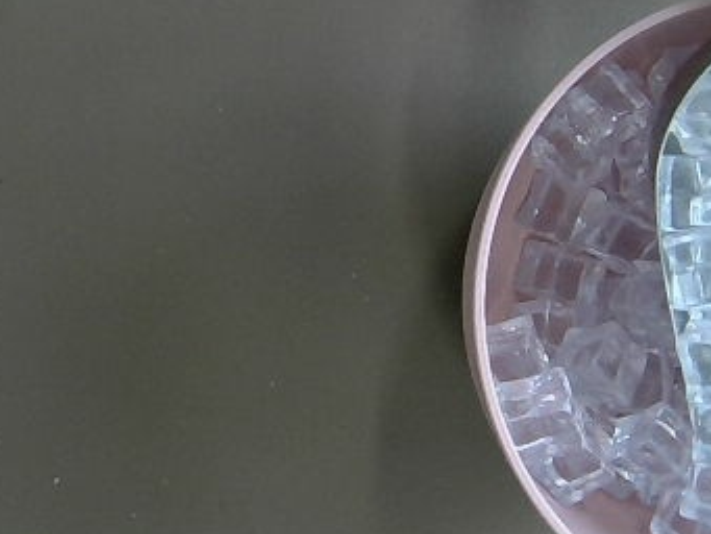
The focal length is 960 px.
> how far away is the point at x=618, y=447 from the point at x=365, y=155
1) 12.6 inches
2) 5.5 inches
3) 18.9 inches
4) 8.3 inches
2
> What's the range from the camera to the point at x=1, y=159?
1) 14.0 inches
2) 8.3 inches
1
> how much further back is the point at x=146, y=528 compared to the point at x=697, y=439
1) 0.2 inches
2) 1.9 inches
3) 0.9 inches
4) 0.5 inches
2
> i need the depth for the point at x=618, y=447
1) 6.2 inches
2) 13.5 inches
2
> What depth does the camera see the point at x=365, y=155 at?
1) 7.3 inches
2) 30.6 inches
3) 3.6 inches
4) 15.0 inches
4
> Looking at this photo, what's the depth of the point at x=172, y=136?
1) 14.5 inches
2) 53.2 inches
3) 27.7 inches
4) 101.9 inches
1
